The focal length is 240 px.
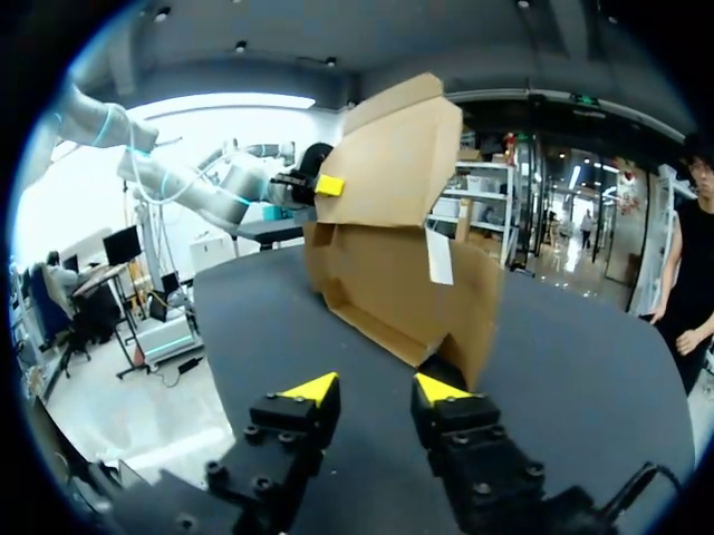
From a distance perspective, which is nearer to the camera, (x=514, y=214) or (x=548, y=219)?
(x=514, y=214)

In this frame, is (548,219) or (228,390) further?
(548,219)

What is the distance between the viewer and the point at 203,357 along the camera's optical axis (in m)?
1.260

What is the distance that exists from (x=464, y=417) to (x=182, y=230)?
3211 mm

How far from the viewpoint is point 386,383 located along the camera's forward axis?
0.753ft

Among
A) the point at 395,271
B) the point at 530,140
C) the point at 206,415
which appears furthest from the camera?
the point at 530,140

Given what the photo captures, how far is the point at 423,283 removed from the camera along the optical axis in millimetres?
257

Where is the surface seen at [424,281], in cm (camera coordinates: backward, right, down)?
(-25.5, 5.7, -0.6)

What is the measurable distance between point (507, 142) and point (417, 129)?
2.598 metres

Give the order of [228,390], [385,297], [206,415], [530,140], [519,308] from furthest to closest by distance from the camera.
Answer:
[530,140], [206,415], [519,308], [385,297], [228,390]

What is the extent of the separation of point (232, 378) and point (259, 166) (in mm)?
447

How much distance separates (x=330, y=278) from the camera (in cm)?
39.9

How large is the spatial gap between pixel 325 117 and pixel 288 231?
2970 mm

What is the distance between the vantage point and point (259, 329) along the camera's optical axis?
323mm

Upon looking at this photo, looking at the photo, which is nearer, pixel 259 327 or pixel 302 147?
pixel 259 327

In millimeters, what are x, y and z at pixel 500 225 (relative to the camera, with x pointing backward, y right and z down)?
(-2336, 1456, -697)

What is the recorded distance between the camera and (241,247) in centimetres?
241.0

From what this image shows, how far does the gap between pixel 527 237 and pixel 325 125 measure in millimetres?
3421

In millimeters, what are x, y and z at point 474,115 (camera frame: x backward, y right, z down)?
(-2821, 1673, -2828)

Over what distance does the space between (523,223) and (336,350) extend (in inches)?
111.59

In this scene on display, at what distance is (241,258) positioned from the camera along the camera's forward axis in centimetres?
72.6

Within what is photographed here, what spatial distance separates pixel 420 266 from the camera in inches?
10.00

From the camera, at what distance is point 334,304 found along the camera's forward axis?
1.264 ft
